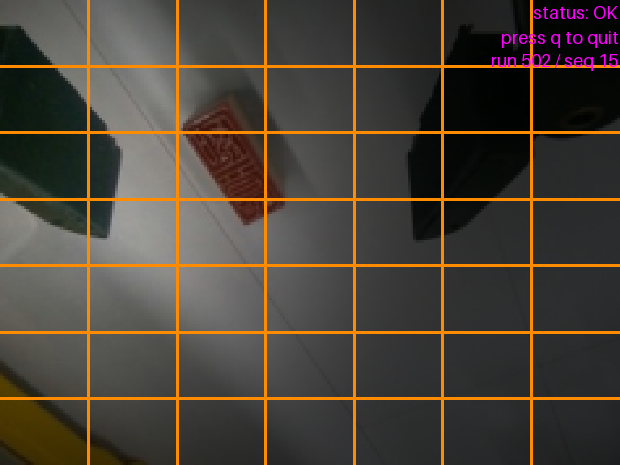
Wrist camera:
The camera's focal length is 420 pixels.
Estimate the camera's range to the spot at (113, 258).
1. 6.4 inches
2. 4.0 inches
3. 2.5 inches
1. 6.4 inches
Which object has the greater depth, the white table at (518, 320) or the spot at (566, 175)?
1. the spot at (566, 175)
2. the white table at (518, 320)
2. the white table at (518, 320)
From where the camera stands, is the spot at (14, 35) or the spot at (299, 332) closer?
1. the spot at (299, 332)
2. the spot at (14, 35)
2. the spot at (14, 35)
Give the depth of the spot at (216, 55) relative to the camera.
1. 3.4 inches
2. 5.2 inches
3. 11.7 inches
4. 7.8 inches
2. 5.2 inches
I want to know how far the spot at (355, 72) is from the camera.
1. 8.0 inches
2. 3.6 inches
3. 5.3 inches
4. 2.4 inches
3. 5.3 inches
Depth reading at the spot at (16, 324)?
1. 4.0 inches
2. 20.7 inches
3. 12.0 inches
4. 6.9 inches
4. 6.9 inches
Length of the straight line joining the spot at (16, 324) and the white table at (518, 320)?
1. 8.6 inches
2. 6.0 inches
1. 8.6 inches
